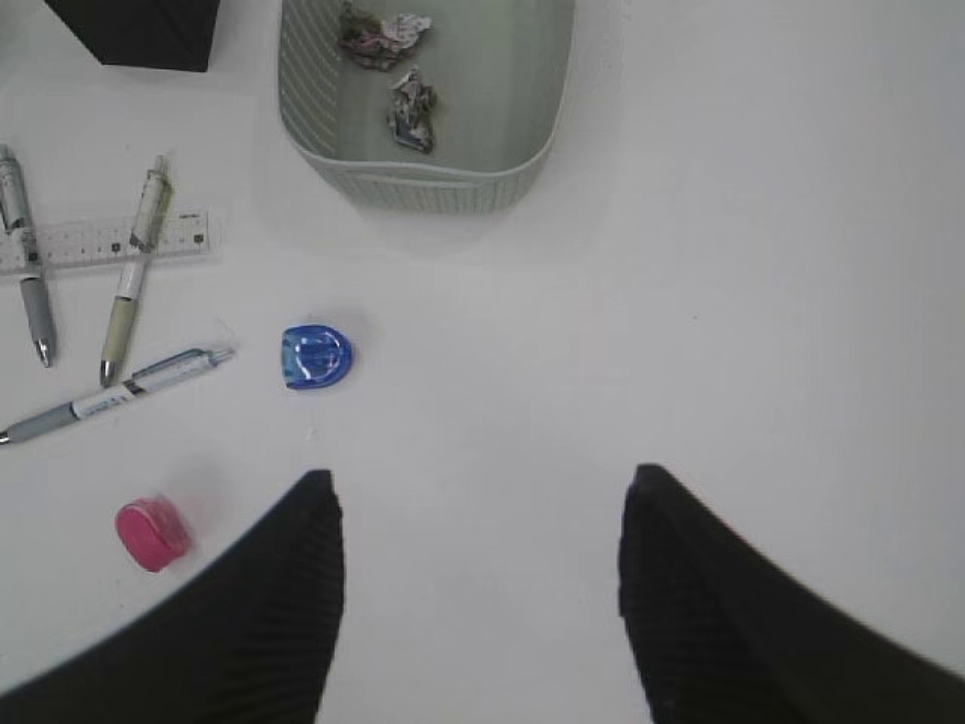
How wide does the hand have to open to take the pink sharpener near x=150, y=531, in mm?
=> 40 mm
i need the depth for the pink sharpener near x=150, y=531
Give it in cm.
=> 40 cm
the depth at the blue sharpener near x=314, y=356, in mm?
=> 437 mm
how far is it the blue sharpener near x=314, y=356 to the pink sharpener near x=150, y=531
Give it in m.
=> 0.13 m
